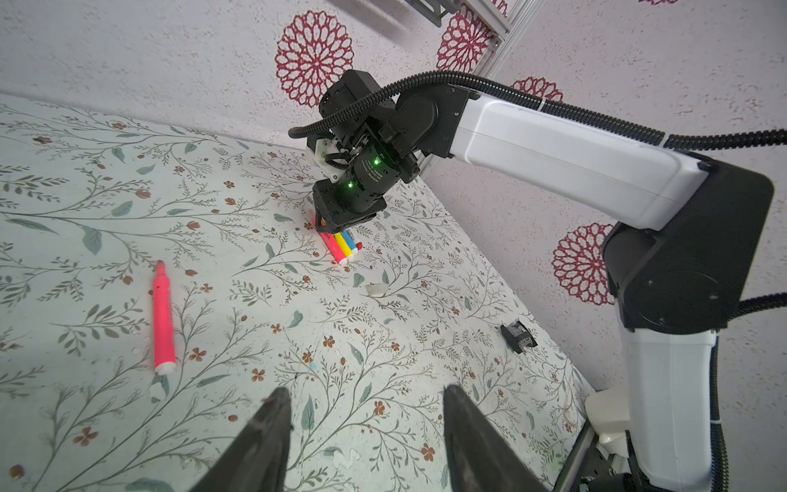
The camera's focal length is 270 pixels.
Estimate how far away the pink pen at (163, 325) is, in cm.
28.9
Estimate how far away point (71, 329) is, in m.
0.245
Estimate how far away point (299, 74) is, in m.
0.577
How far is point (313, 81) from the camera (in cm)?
60.1
